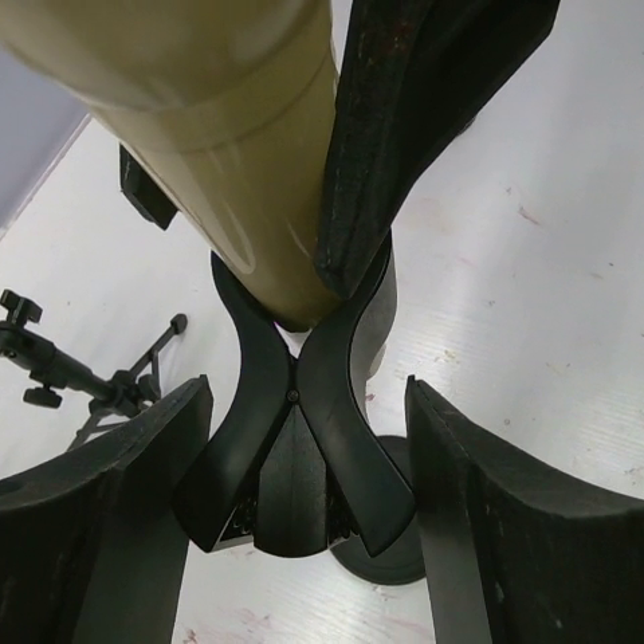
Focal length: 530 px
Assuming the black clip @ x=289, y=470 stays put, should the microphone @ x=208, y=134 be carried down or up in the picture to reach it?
down
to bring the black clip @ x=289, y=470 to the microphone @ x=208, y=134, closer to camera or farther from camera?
closer
